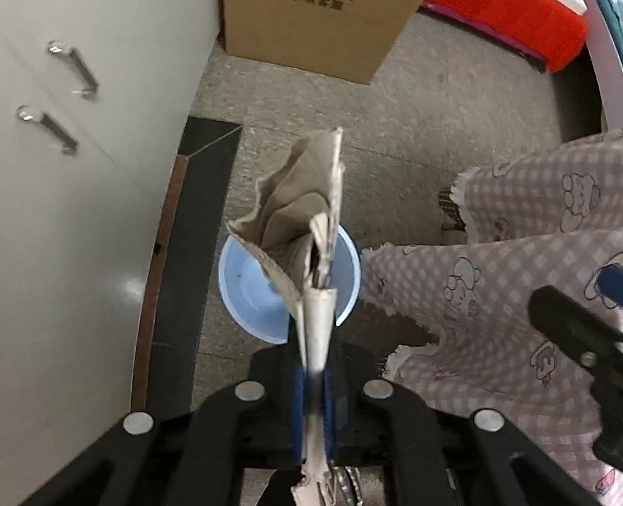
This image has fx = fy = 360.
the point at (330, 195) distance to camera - 10.7 centimeters
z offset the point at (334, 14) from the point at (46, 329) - 36.8 centimeters
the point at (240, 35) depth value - 80.3 centimeters
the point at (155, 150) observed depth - 62.4 centimeters
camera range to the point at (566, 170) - 34.5 centimeters
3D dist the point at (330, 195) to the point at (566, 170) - 39.5 centimeters
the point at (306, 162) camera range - 11.2 centimeters
